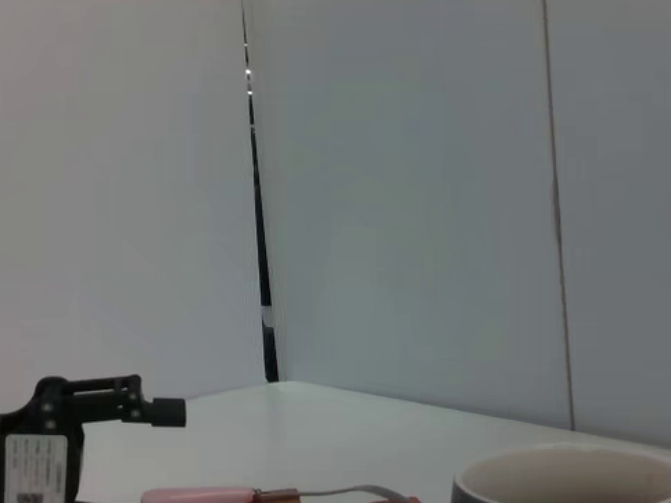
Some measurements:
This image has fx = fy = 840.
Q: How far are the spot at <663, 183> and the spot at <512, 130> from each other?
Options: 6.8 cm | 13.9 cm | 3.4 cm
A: 13.9 cm
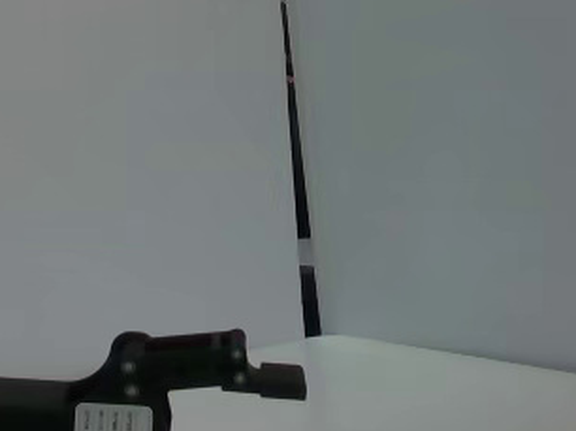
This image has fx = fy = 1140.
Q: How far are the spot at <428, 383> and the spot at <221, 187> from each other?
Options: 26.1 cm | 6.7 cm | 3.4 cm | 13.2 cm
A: 26.1 cm
